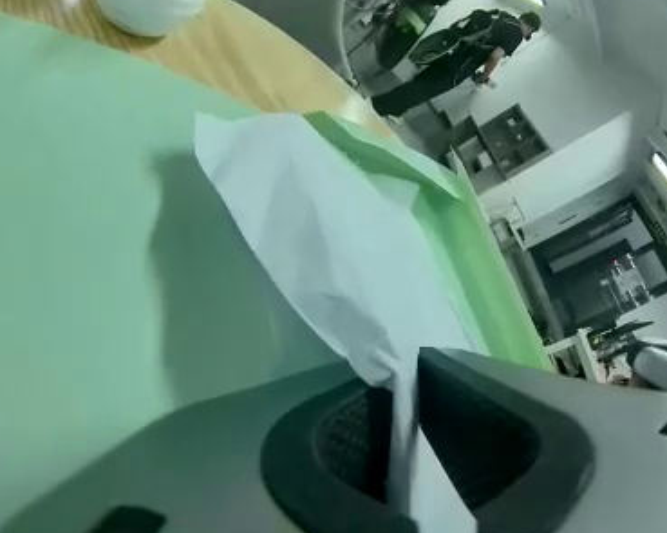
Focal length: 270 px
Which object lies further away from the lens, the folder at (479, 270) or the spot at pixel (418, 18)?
The spot at pixel (418, 18).

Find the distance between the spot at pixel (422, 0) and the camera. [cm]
About 77.0 centimetres.

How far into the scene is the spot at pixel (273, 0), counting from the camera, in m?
About 0.455 metres.

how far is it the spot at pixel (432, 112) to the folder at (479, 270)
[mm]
About 3754 millimetres.

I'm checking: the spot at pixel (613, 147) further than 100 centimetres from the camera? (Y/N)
Y.

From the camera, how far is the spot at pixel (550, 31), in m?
About 2.130 metres.

